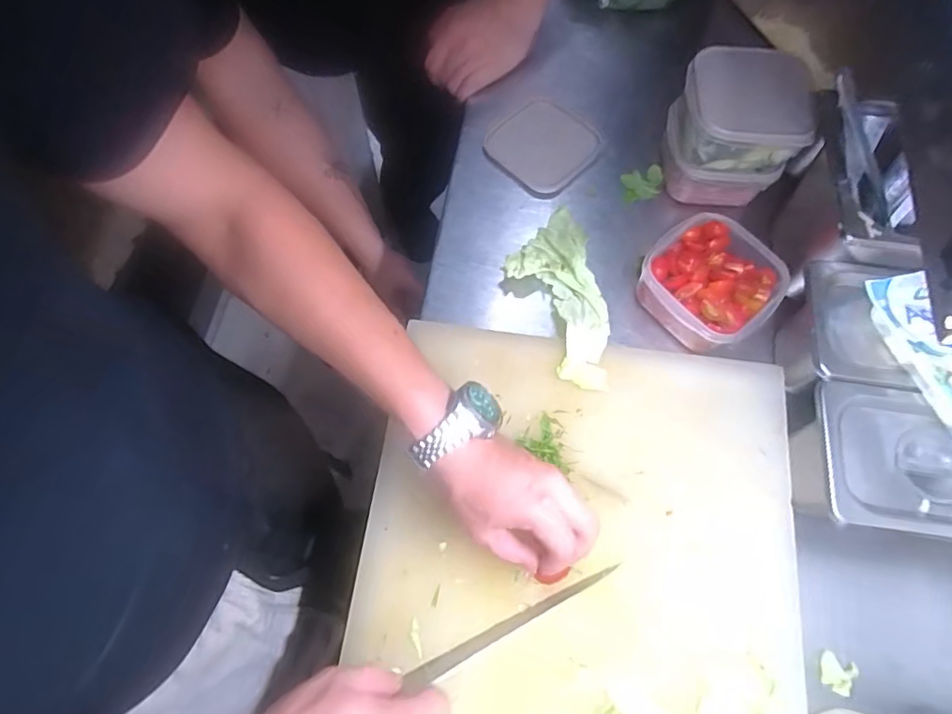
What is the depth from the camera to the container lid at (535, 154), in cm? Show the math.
Edges: (504, 117), (577, 177)
Actual size across the line of sight ≈ 10.9 cm
Size in pixels = √((577 - 504)² + (177 - 117)²) = 94 px
Focal length ≈ 540 px
Depth = focal length × actual size / size in pixels = 540 × 10.9 / 94 = 62.6 cm
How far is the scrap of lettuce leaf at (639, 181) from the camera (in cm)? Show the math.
Edges: (622, 190), (663, 177)
Actual size across the line of sight ≈ 4.8 cm
Size in pixels = √((663 - 622)² + (190 - 177)²) = 43 px
Depth = focal length × actual size / size in pixels = 540 × 4.8 / 43 = 60.3 cm
